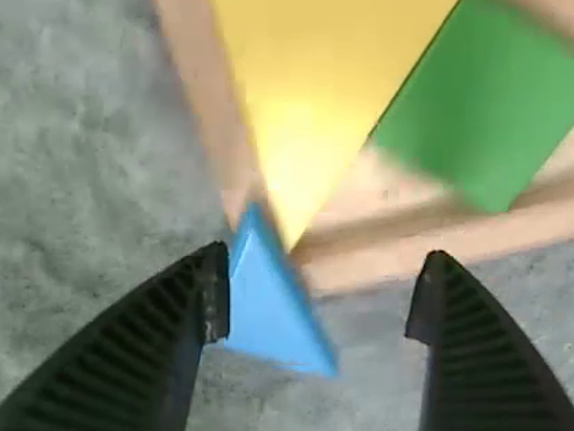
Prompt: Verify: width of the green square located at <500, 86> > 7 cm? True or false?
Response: False.

